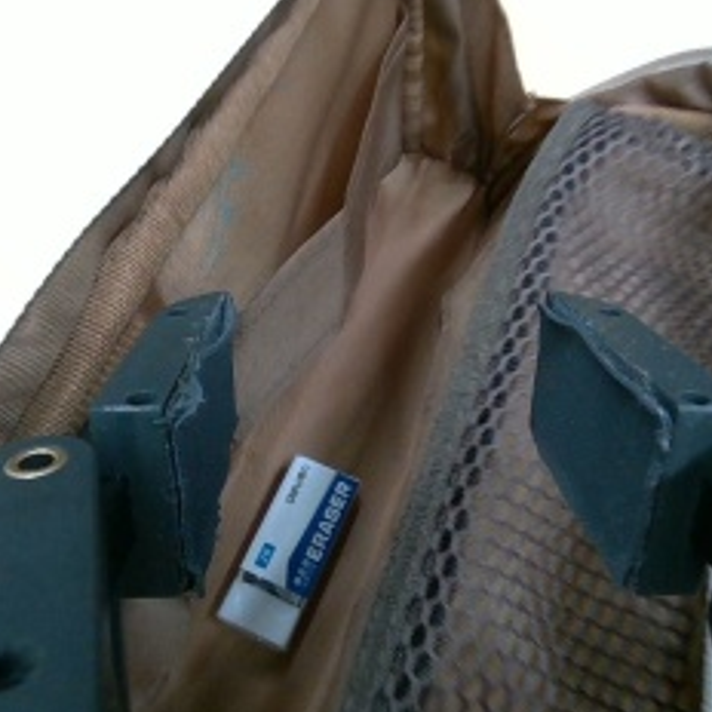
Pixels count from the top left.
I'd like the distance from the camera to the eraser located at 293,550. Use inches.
That's 6.2 inches.
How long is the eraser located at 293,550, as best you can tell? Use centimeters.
About 4.2 centimeters, I think.
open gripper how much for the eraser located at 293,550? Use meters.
About 0.017 meters.
